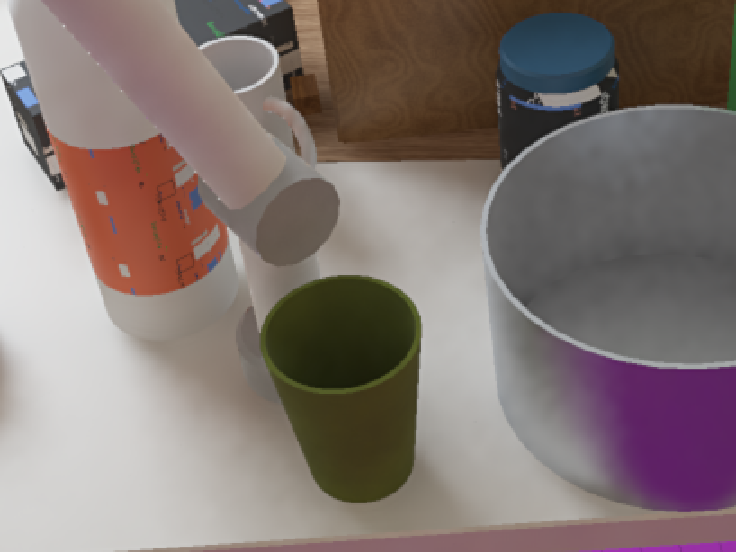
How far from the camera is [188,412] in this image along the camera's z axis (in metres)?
0.83

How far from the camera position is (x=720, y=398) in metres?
0.68

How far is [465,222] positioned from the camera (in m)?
0.93

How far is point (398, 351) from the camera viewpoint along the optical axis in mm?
763

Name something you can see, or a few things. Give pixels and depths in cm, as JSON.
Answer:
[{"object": "cup", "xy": [348, 351], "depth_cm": 78.0}, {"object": "pot", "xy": [699, 284], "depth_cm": 86.1}]

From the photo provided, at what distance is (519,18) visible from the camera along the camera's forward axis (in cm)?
92.9

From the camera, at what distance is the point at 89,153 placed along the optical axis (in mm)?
775

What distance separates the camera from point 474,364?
2.752 feet
